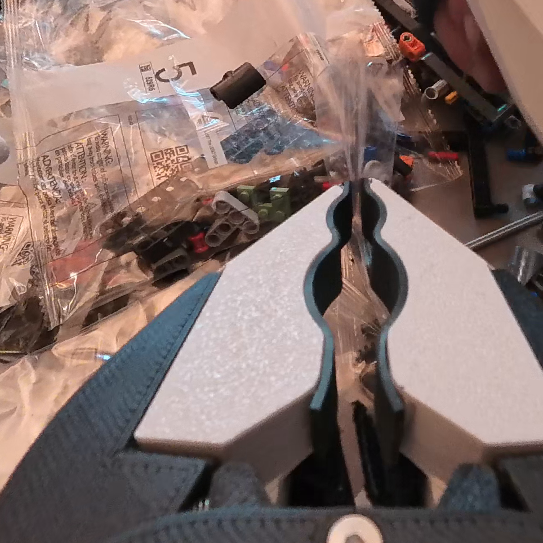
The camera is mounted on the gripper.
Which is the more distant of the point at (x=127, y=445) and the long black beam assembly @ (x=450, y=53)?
the long black beam assembly @ (x=450, y=53)

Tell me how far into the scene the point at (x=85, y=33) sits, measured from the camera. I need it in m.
0.261 meters

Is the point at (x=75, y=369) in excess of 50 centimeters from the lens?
no

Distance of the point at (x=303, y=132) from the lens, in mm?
210 millimeters

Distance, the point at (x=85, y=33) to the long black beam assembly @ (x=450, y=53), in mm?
200 millimeters

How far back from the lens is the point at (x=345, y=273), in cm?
20.7 centimeters

